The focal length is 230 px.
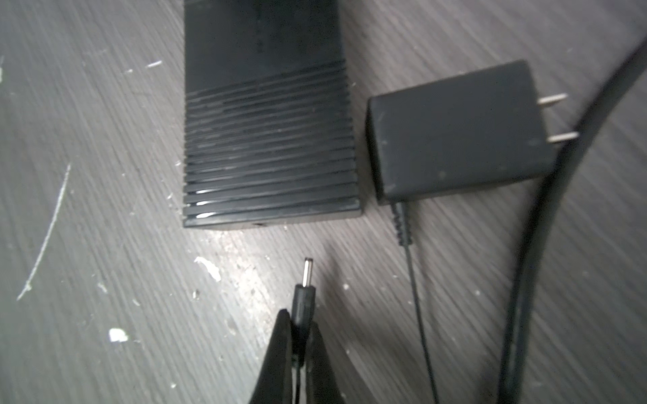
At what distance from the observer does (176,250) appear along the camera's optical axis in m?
0.115

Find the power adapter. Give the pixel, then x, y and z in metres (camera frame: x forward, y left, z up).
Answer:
(458, 133), at (0.072, -0.047, 0.021)

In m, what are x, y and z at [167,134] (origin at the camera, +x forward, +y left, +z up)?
(0.124, 0.077, 0.035)

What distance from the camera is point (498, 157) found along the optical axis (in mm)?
68

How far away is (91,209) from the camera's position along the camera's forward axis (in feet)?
0.423

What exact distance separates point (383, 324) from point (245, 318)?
0.061 m

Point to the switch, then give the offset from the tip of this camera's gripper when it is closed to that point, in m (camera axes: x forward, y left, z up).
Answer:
(270, 140), offset (-0.004, 0.015, 0.074)

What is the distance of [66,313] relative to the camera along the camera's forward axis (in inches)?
4.92

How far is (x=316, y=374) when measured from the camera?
0.068 m

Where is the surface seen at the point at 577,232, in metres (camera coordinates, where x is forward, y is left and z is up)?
(0.083, -0.099, -0.010)

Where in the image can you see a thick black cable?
(525,279)

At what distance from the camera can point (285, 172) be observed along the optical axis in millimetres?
87

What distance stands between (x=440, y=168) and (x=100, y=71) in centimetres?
19.3

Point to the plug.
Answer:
[303, 290]

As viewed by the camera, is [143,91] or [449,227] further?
[143,91]

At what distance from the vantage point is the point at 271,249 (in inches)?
4.13

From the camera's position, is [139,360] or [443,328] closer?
[443,328]

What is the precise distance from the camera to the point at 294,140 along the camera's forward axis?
0.289ft

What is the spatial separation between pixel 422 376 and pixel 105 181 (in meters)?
0.181

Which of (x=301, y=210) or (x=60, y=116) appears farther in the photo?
(x=60, y=116)
